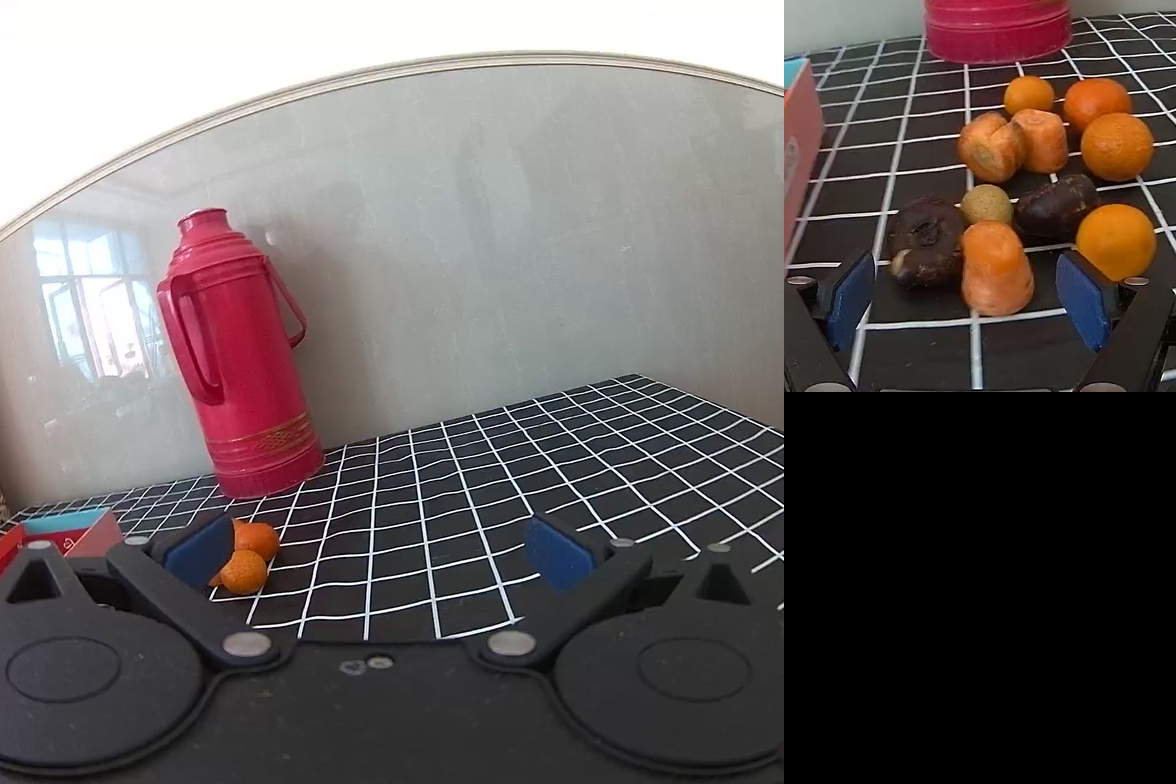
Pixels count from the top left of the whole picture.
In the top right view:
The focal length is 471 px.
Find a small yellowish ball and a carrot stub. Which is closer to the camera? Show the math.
Small yellowish ball: at (987, 204), depth ≈ 20.2 cm
Carrot stub: at (998, 269), depth ≈ 16.7 cm
Depths: 16.7 < 20.2
Closer to the camera: carrot stub
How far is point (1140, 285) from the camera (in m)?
0.10
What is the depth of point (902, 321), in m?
0.18
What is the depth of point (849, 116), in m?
0.35
